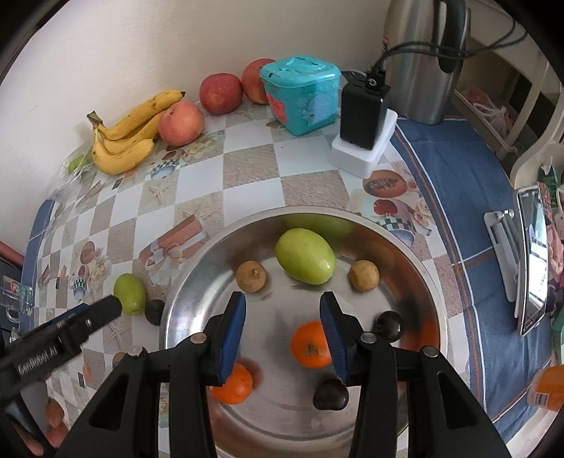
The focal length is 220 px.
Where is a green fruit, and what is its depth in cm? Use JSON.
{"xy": [304, 253], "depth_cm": 15.8}
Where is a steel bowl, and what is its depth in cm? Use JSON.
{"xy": [277, 422], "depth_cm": 14.0}
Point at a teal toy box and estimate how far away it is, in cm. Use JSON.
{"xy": [300, 85], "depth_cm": 18.0}
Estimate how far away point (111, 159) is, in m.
0.274
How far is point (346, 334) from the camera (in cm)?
8.1
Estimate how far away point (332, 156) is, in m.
0.217
